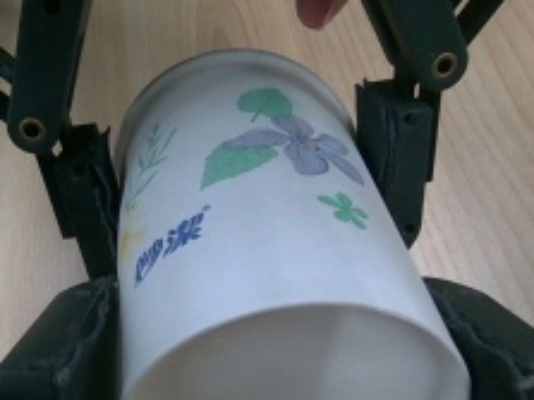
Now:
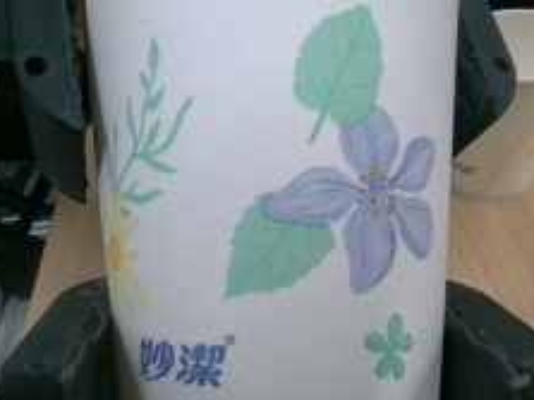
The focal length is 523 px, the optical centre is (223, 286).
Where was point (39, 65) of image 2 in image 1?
moved
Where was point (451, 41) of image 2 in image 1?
moved
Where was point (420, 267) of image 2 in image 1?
moved
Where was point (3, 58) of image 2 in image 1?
moved
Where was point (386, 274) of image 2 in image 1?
moved
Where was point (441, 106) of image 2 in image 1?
moved
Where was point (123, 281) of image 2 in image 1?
moved
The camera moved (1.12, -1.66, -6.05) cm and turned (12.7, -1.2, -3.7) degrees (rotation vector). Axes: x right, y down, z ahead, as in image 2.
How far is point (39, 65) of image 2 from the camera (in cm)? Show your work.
Same point in image 1: it moved, so can't triangulate
Depth ≈ 10.1 cm
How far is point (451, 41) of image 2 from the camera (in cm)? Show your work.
Same point in image 1: it moved, so can't triangulate
Depth ≈ 7.4 cm
